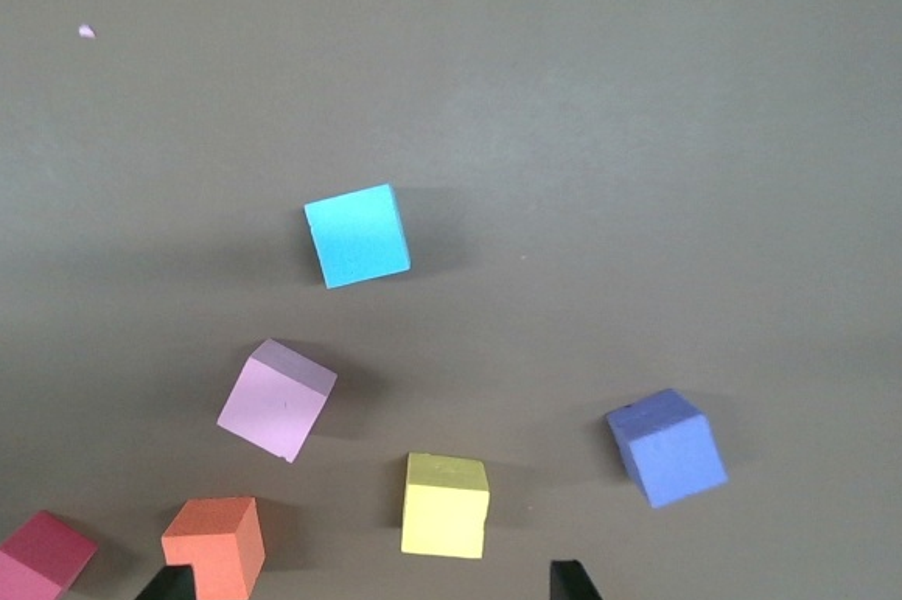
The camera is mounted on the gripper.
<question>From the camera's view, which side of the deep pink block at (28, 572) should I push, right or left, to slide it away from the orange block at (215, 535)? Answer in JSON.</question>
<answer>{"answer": "right"}</answer>
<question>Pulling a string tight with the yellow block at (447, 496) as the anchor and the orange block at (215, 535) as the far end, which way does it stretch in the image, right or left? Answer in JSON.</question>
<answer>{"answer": "left"}</answer>
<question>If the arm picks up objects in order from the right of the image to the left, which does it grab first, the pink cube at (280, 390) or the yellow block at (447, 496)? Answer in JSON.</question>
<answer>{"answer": "the yellow block"}</answer>
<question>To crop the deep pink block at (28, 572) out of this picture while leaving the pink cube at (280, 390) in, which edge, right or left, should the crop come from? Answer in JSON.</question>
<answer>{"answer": "left"}</answer>
